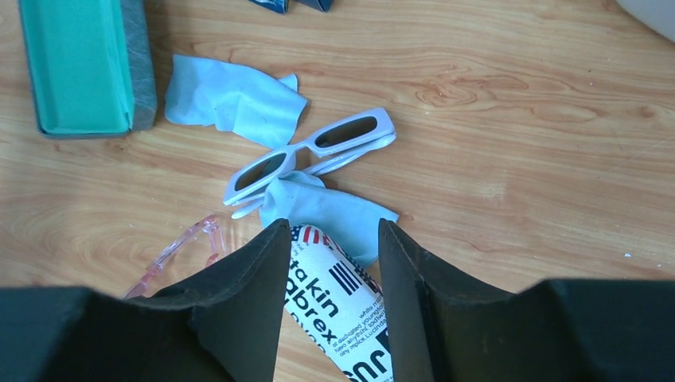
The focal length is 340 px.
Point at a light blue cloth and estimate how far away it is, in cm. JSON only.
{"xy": [221, 93], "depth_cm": 28.9}
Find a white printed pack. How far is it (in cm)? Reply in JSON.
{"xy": [333, 294], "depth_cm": 24.1}
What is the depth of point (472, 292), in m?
0.072
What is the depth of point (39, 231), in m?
0.343
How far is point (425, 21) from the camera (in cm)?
27.3
